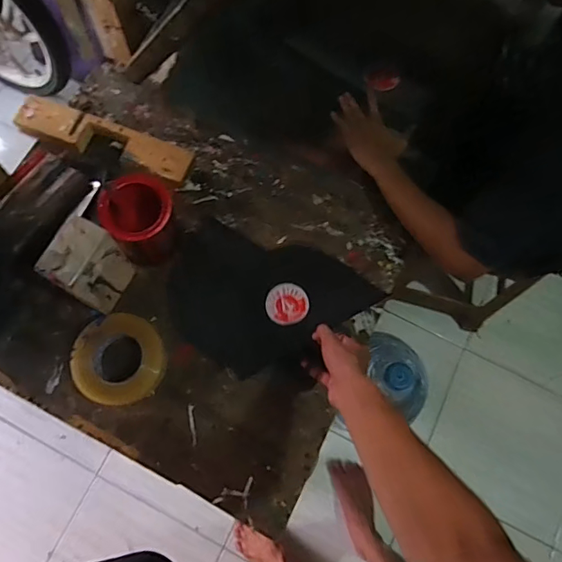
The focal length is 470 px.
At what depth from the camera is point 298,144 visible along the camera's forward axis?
1254 millimetres

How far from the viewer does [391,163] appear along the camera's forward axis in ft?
2.881

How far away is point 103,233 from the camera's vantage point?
658mm

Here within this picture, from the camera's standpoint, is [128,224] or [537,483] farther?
[537,483]

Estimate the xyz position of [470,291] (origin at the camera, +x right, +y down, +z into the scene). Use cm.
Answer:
(61.3, 3.1, 156.6)

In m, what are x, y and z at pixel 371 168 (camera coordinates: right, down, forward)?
(0.170, -0.214, 0.898)

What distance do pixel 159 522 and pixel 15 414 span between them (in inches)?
20.54

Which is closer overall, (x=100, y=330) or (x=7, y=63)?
(x=100, y=330)

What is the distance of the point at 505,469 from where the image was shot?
1.463 metres

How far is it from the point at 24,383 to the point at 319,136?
90.3 centimetres

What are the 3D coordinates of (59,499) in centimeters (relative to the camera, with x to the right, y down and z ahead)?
(-61.8, 60.7, 132.4)

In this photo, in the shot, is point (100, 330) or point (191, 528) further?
point (191, 528)

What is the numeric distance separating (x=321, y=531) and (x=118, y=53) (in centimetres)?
134.4

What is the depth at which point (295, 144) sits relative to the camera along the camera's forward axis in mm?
1252

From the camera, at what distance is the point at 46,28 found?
1.399 metres

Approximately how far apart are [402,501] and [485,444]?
1.161 metres

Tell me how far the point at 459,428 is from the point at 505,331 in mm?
327

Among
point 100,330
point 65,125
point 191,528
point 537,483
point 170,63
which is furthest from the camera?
point 537,483

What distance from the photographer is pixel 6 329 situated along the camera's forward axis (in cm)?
79.8

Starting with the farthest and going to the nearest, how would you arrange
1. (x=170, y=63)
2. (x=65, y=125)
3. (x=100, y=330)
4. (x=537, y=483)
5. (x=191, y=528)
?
(x=537, y=483) → (x=191, y=528) → (x=170, y=63) → (x=65, y=125) → (x=100, y=330)

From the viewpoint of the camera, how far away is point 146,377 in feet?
2.462

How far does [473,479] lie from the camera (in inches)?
57.14

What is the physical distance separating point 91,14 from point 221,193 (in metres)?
0.554
